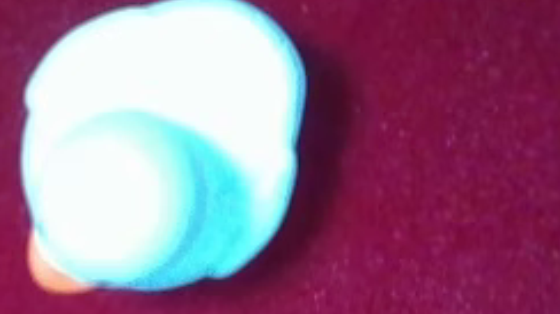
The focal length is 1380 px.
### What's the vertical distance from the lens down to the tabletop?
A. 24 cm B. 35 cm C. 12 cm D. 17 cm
A.

